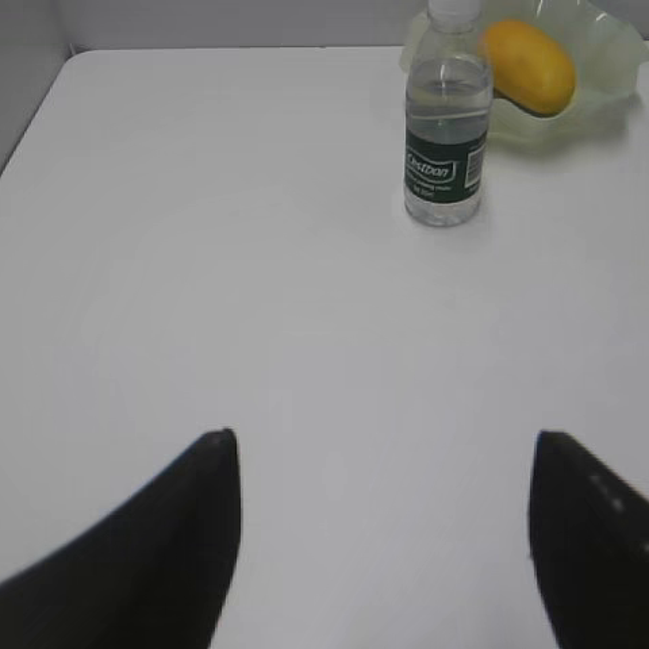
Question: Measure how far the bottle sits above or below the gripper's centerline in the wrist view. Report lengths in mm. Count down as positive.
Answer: -42

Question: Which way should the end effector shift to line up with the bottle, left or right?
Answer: right

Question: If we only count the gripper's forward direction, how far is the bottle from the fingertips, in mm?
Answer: 354

